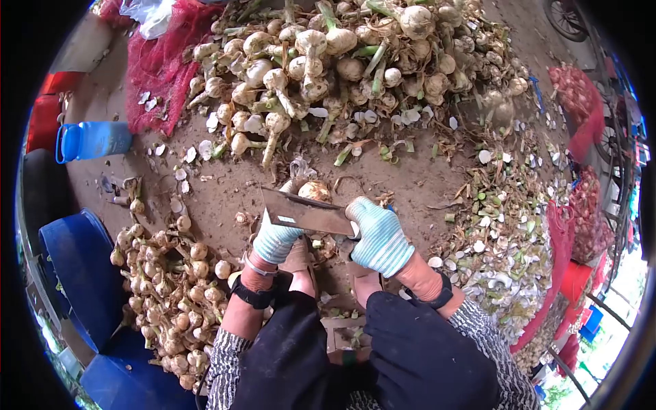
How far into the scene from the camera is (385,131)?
1.445 feet

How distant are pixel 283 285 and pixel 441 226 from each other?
422mm

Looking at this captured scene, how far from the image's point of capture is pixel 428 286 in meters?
0.27

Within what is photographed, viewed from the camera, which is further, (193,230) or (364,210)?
(193,230)

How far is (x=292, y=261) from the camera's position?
17.56 inches

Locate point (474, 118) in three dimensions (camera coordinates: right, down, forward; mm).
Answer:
(376, -258, 432)

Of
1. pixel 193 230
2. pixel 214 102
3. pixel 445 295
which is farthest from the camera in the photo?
pixel 193 230

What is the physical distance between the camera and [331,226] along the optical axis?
25.6 cm

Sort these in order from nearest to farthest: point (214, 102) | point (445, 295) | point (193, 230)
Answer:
point (445, 295) < point (214, 102) < point (193, 230)

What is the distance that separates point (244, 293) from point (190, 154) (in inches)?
14.78

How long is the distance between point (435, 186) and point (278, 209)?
414 mm

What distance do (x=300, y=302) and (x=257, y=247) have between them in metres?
0.14

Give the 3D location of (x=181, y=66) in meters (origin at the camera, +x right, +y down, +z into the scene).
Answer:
(-0.403, -0.385, 0.332)

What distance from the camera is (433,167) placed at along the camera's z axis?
1.545 feet

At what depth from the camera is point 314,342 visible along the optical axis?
226mm

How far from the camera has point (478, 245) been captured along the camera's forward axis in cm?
48.3

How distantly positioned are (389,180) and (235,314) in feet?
1.36

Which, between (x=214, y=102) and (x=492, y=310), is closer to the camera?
(x=214, y=102)

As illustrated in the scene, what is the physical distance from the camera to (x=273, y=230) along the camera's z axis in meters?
0.27

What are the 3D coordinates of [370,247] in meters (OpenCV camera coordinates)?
(0.045, 0.043, 0.265)

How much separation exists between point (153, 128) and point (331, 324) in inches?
29.21

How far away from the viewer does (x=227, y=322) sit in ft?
0.86

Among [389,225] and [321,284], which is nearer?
[389,225]
